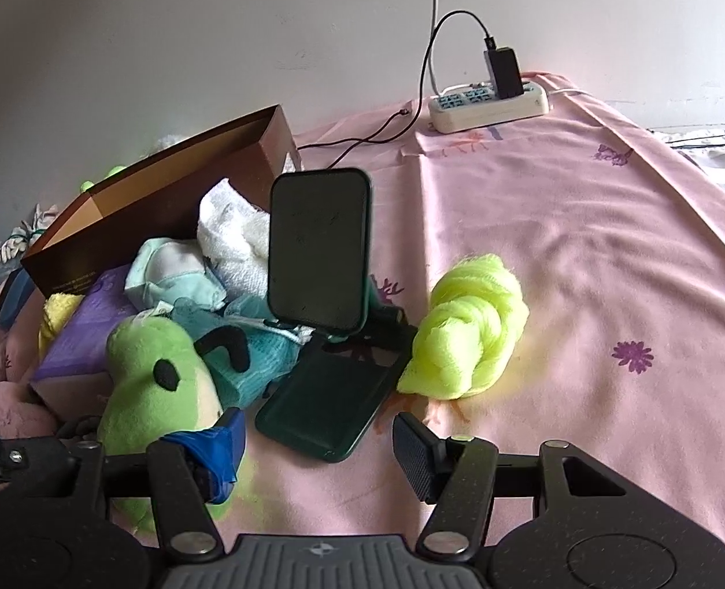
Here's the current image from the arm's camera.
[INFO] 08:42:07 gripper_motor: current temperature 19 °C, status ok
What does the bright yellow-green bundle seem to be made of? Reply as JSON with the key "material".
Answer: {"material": "soft mesh-like fabric"}
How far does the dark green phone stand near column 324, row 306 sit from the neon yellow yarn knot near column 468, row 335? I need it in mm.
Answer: 76
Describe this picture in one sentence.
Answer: A two-fingered gripper faces a cloth-covered surface with a green plush toy, a dark folding stand, a bright yellow-green bundle, an open box and a power strip.
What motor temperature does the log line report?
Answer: 19 °C
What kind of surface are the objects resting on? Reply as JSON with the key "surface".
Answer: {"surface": "pink cloth with a purple flower pattern"}
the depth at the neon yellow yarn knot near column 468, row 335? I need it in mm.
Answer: 211
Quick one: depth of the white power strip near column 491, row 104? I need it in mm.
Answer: 527
